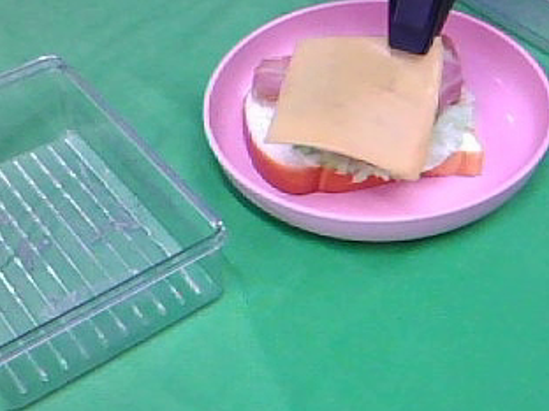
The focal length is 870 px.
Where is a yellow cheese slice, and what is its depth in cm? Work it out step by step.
Location: (356, 99)
Edge pixels: (286, 73), (435, 115)
Size in pixels = sqrt((435 - 286)**2 + (115 - 73)**2) = 155 px
True size ~ 9.3 cm
Depth = focal length * true size / size in pixels = 870 * 9.3 / 155 = 52.2 cm
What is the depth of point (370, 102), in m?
0.489
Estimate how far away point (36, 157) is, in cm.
53.4
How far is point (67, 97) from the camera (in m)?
0.528
